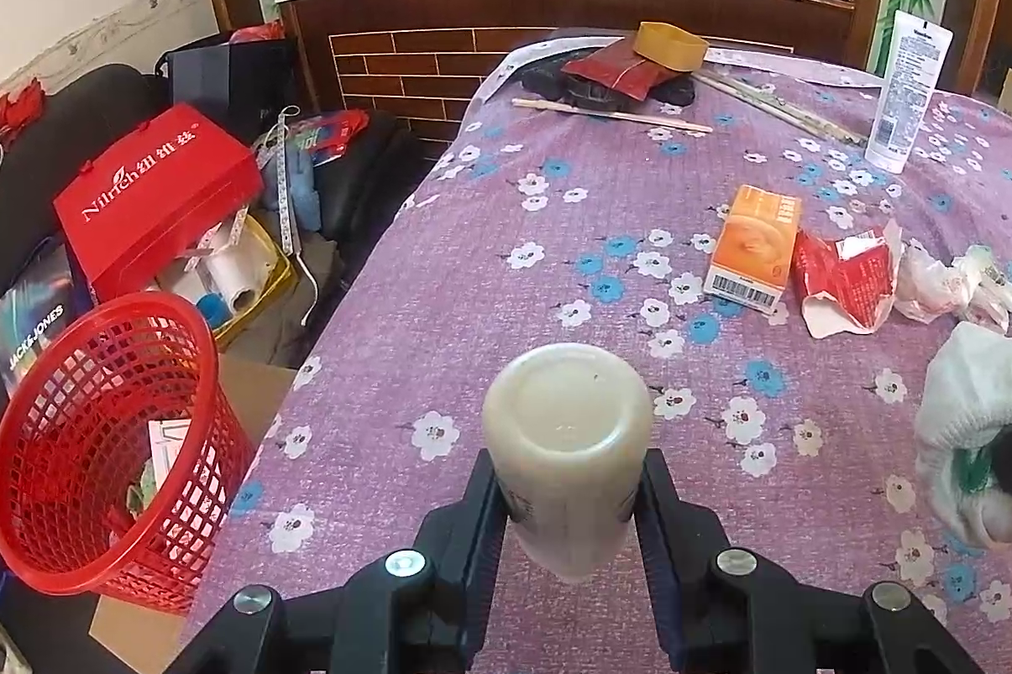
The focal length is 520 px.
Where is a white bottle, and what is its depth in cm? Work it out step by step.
Location: (567, 417)
Edge pixels: (485, 442), (639, 477)
Size in the image = sqrt((639 - 485)**2 + (477 - 442)**2) = 158 px
Physical size ~ 2.8 cm
Distance = focal length * physical size / size in the image = 520 * 2.8 / 158 = 9.2 cm
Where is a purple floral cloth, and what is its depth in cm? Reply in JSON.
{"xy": [548, 227], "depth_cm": 34.9}
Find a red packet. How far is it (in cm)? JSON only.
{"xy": [847, 281], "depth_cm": 29.6}
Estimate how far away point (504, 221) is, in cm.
35.1
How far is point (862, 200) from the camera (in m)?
0.382
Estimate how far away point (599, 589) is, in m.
0.188
